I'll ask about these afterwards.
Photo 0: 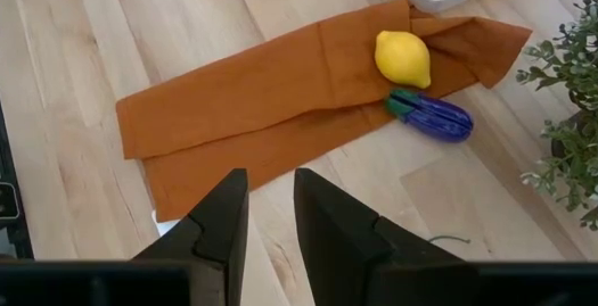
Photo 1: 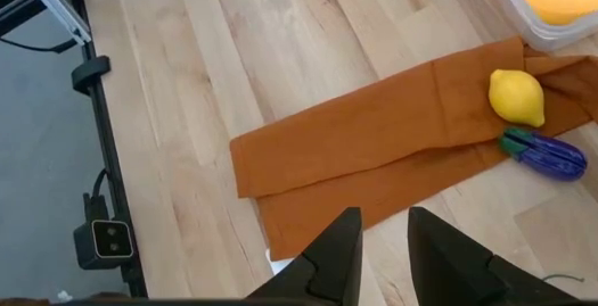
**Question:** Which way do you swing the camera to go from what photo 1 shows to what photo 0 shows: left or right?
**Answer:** right

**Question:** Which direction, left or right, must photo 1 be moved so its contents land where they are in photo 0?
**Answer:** left

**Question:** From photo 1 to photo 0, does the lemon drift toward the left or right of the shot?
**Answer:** left

